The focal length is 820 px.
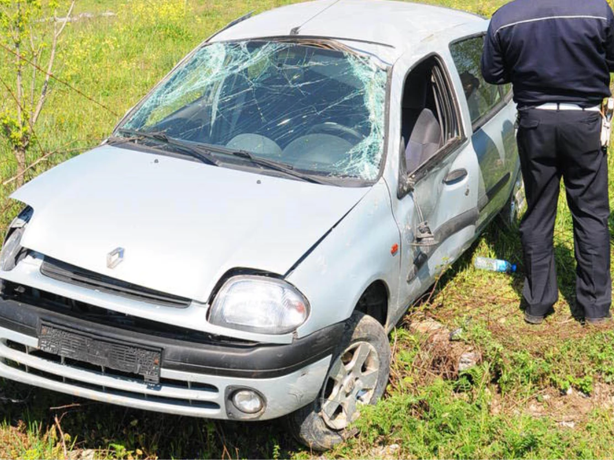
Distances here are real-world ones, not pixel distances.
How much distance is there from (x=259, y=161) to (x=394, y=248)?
2.57 feet

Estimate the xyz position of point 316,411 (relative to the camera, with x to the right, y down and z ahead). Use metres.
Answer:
(0.04, 0.79, 3.57)

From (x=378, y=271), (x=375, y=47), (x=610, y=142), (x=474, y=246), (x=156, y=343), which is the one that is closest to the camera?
(x=156, y=343)

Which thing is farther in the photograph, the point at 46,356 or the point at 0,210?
the point at 0,210

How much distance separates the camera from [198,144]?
4.25 meters

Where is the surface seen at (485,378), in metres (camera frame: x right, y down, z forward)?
(0.91, 0.76, 4.18)

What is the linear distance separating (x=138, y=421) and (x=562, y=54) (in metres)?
2.81

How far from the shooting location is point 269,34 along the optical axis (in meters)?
4.71

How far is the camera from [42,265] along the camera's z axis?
3.43 m

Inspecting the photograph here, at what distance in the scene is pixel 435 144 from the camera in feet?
15.6

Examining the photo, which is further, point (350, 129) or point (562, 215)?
point (562, 215)

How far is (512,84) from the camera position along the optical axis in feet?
14.9

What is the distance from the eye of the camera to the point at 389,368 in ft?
13.1

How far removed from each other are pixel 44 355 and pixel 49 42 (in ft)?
27.4

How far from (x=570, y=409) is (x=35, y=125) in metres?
5.09

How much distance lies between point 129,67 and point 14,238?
20.2ft

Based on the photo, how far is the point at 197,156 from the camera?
161 inches

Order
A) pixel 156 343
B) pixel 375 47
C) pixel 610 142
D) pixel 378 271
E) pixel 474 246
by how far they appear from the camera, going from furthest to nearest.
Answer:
1. pixel 610 142
2. pixel 474 246
3. pixel 375 47
4. pixel 378 271
5. pixel 156 343

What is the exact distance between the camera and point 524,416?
3901 millimetres

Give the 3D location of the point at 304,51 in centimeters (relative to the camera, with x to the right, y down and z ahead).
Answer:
(-1, -100, 457)

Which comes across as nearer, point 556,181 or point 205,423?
point 205,423

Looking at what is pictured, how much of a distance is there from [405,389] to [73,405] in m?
1.61

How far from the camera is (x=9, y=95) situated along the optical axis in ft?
26.3
